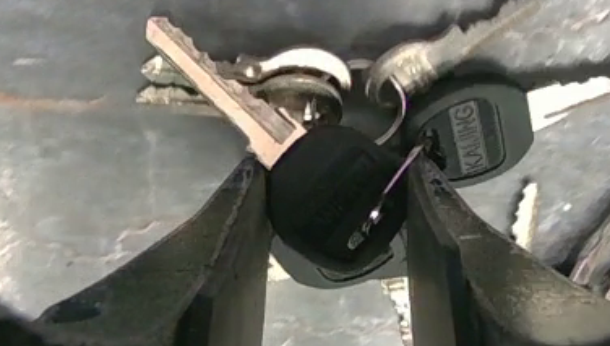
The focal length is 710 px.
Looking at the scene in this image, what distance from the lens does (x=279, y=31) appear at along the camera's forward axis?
0.443ft

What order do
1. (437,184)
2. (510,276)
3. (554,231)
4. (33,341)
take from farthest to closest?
(554,231) > (437,184) > (510,276) > (33,341)

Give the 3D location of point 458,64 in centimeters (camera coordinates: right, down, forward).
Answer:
(3.2, -2.3, 14.4)

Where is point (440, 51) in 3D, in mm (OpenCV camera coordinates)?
(28, -25, 140)

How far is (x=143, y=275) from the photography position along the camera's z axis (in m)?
0.089

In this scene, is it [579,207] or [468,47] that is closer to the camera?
[468,47]

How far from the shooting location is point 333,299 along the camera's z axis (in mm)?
184

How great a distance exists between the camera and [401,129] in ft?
0.476

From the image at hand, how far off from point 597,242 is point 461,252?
0.324ft

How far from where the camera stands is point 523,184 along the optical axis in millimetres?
166

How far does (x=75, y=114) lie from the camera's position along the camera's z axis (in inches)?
5.60

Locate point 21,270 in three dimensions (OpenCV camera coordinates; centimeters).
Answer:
(-6.4, 2.2, 16.6)

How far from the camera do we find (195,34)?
0.134m

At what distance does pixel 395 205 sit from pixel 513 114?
0.105 ft

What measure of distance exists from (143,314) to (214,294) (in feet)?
0.045

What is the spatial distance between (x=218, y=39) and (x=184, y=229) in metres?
0.044

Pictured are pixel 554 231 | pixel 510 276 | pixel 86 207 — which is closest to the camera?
pixel 510 276

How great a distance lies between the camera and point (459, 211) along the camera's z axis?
112 millimetres

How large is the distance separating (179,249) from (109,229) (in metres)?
0.068

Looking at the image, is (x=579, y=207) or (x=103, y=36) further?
(x=579, y=207)

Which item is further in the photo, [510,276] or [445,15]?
[445,15]

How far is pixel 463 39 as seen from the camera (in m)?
0.140
